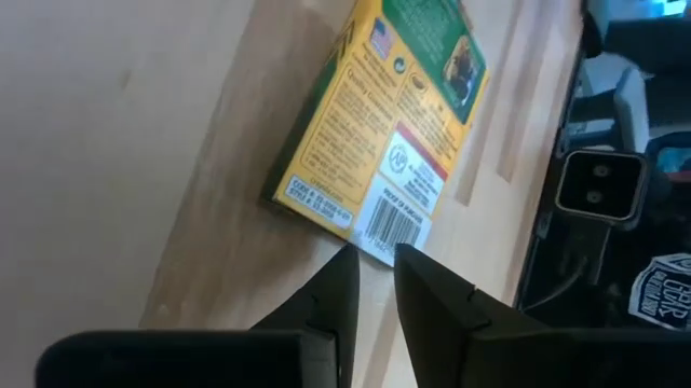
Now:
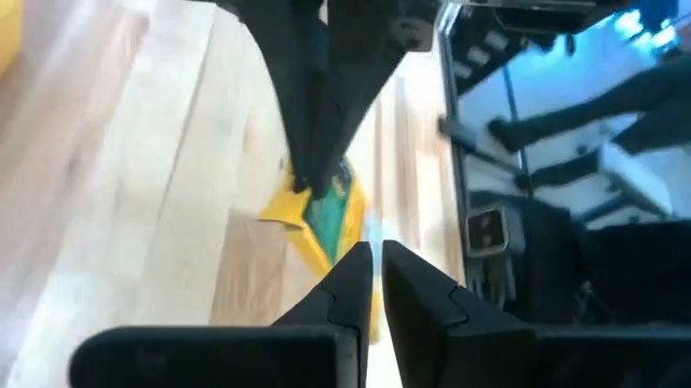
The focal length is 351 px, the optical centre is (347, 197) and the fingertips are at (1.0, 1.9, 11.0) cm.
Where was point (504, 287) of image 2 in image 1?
[586, 263]
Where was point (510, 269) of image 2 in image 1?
[607, 245]
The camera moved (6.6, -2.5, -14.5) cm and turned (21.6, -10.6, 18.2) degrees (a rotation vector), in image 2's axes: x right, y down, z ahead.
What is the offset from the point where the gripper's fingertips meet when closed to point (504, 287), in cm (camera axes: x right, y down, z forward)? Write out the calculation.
In image 1: (586, 263)
Lens distortion: small
With the camera's turn undone = (586, 263) rotated by (-21.6, 10.6, -18.2) degrees = (772, 320)
Parallax in x = 772 − 504 = 268 px
Pixels from centre = 772 − 347 = 425 px
Depth = (focal length × move right − pixels from centre × move ahead) / parallax = (351 × 6.6 − 425 × (-14.5)) / 268 = (2316.6 − (-6162.5)) / 268 = 8479.1 / 268 = 31.6 cm
Right of the camera ≈ 14.3 cm
Down from the camera ≈ 8.2 cm
Offset = (right, down, depth) − fingertips = (14.3, 8.2, 31.6) − (1.0, 1.9, 11.0) = (13.3, 6.3, 20.6) cm
If I closed now, would that point be between the fingertips? no
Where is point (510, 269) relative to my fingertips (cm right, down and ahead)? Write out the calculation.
In image 1: (607, 245)
Lens distortion: small
With the camera's turn undone = (607, 245) rotated by (-21.6, 10.6, -18.2) degrees = (784, 289)
Parallax in x = 784 − 510 = 274 px
Pixels from centre = 784 − 347 = 437 px
Depth = (focal length × move right − pixels from centre × move ahead) / parallax = (351 × 6.6 − 437 × (-14.5)) / 274 = (2316.6 − (-6336.5)) / 274 = 8653.1 / 274 = 31.6 cm
Right of the camera ≈ 14.8 cm
Down from the camera ≈ 6.6 cm
Offset = (right, down, depth) − fingertips = (14.8, 6.6, 31.6) − (1.0, 1.9, 11.0) = (13.8, 4.7, 20.6) cm
If I closed now, would that point be between the fingertips? no
